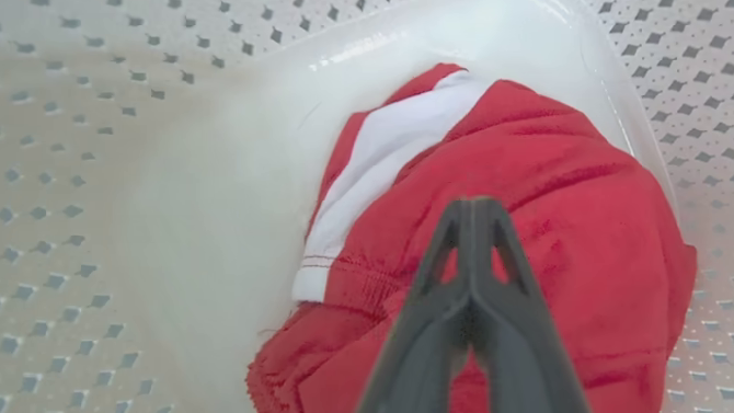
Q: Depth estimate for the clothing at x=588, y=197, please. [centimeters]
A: 18
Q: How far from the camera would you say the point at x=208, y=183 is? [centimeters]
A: 24
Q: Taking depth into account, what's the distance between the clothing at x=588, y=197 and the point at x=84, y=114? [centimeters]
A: 18
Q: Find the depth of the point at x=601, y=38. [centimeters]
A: 23
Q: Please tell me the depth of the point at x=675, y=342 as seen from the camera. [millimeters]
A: 184
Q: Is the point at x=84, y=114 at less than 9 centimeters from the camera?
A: nope
